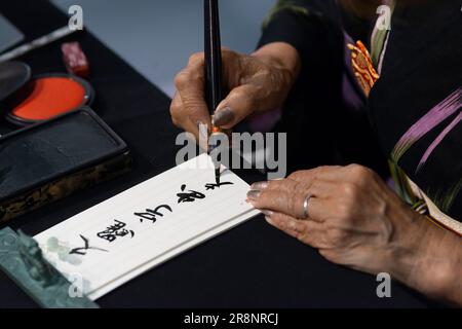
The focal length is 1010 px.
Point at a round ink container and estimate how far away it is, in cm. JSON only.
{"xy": [48, 98], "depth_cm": 97.0}
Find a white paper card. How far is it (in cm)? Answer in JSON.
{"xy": [146, 226], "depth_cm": 82.1}
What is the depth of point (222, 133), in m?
0.905
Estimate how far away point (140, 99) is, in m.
0.993
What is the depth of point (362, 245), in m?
0.797
